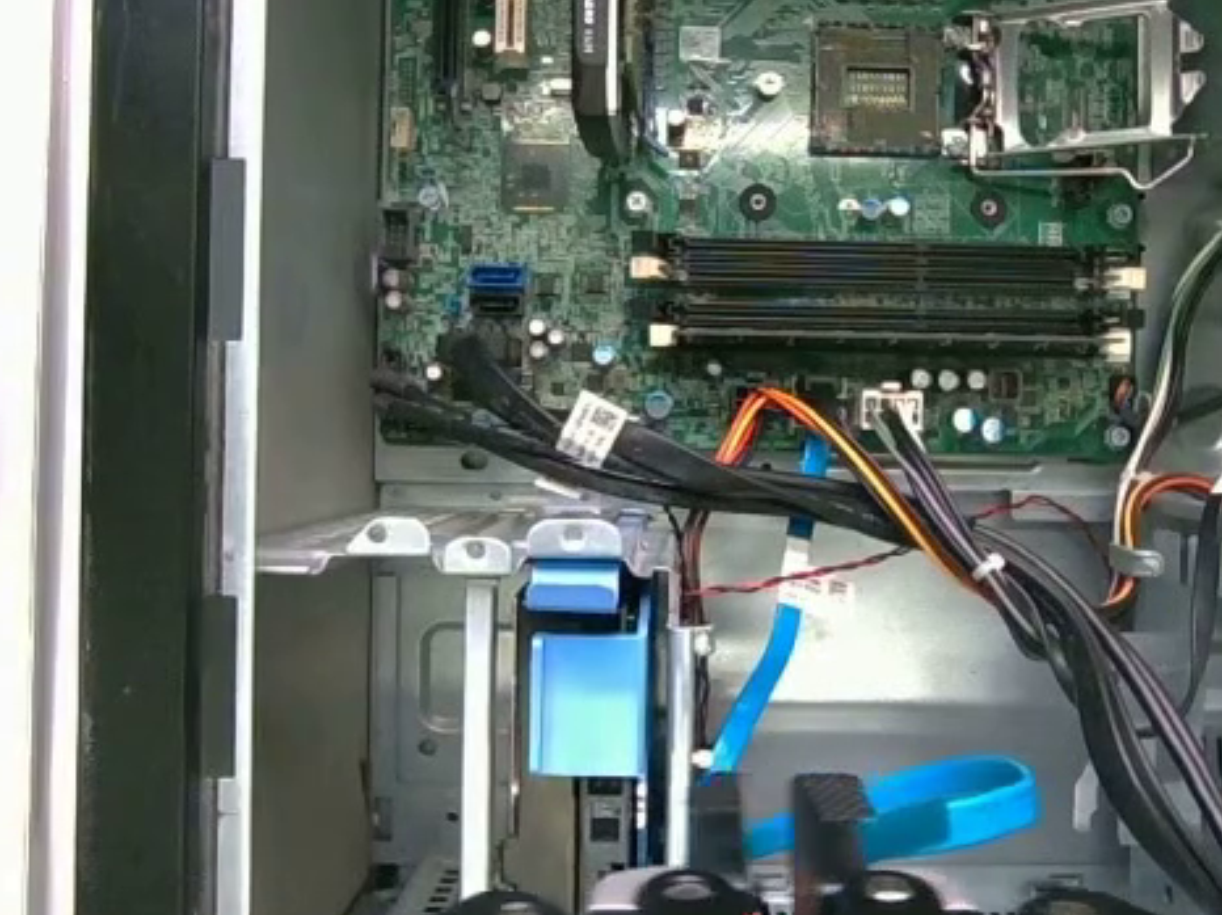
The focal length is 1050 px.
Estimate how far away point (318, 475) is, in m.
0.278
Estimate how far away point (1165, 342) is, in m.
0.336
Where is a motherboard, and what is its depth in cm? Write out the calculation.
Position in the image: (685, 74)
Opposite edges: (386, 107), (1126, 120)
Size in pixels = sqrt((1126 - 386)**2 + (120 - 107)**2) = 740 px
Real size ~ 24.1 cm
Depth = focal length * real size / size in pixels = 1050 * 24.1 / 740 = 34.2 cm
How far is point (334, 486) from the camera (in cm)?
29.3
